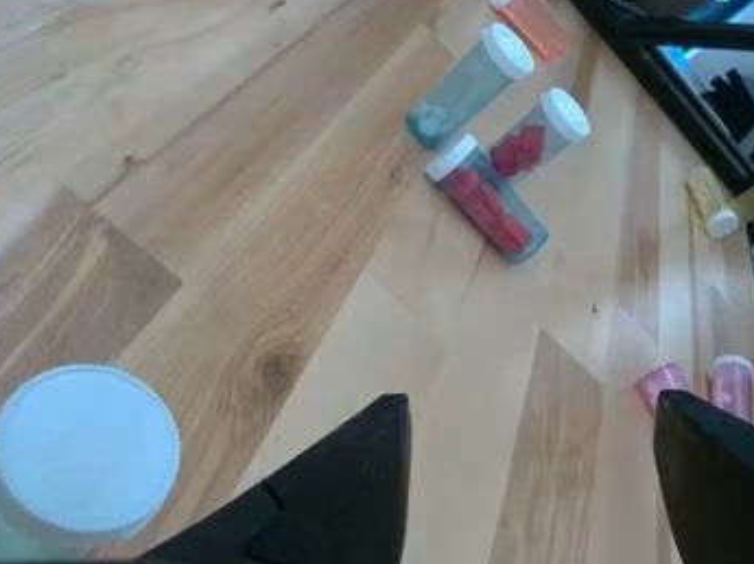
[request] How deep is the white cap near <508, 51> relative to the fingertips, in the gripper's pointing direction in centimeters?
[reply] 22.8cm.
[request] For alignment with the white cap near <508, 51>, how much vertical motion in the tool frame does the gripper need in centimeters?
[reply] 5.3cm up.
